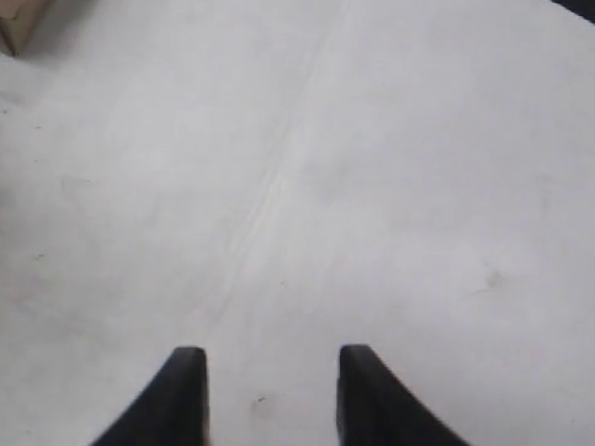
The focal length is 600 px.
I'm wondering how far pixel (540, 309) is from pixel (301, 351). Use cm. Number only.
14.2
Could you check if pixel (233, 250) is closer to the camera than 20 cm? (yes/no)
no
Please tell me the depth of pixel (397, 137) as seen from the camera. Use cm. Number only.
35.3
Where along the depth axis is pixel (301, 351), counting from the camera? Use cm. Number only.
31.6
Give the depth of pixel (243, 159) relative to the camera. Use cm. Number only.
33.0
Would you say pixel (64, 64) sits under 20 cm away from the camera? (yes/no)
no
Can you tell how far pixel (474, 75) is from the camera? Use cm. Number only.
37.2
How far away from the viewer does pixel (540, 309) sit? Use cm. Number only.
35.1
